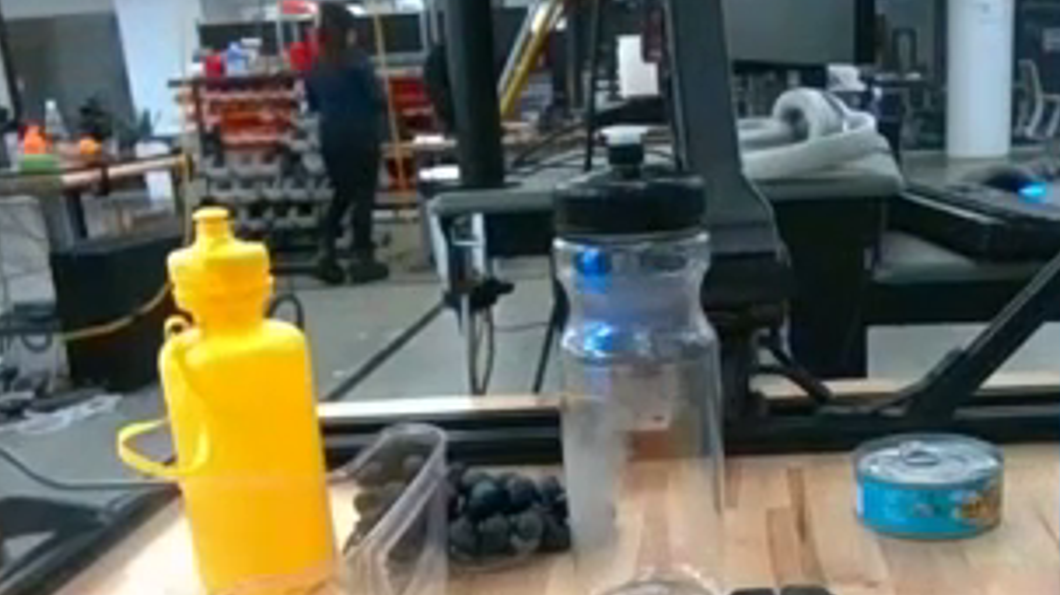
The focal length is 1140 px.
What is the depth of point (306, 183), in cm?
531.4
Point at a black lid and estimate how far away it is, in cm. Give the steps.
Location: (617, 204)
Opposite edges: (557, 203), (704, 203)
Size in the image = 704 − 557 = 147 px
Actual size ≈ 6.2 cm
Distance from the camera = focal length × actual size / size in the image = 1140 × 6.2 / 147 = 48.1 cm
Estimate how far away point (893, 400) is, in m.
0.769
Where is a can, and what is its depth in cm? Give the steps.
Location: (928, 474)
Opposite edges: (858, 486), (1002, 486)
Size in the image = 1002 − 858 = 144 px
Actual size ≈ 7.7 cm
Distance from the camera = focal length × actual size / size in the image = 1140 × 7.7 / 144 = 61.0 cm
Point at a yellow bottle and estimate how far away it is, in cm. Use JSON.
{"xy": [236, 355], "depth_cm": 55.2}
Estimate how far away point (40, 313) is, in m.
4.553
